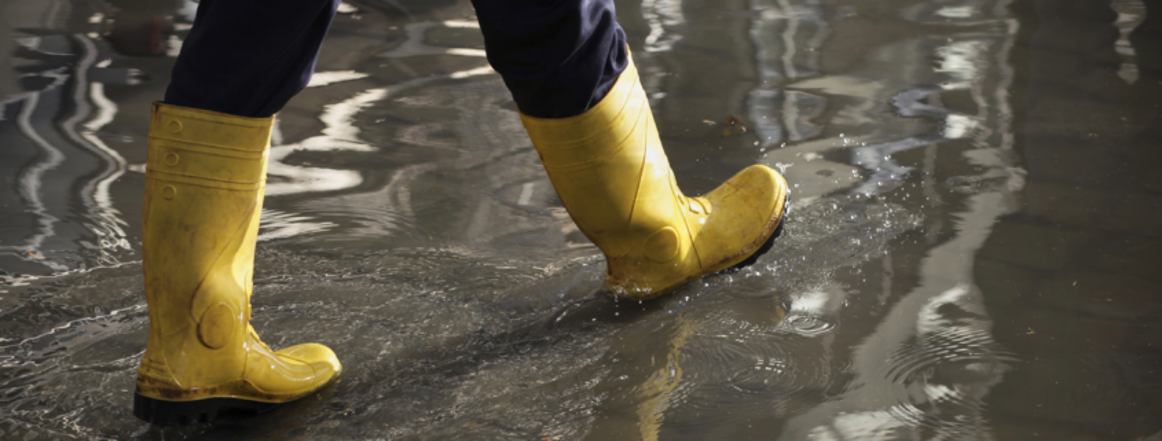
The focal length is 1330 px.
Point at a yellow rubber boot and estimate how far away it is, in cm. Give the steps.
Position in the image: (211, 274)
Endpoints: (194, 109), (222, 408)
Size in the image = √((222 − 194)² + (408 − 109)²) = 300 px
Physical size ≈ 37.0 cm
Distance = focal length × physical size / size in the image = 1330 × 37.0 / 300 = 164.0 cm
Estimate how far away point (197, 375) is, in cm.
165.1
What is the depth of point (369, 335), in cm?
189.1
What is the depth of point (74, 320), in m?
1.933
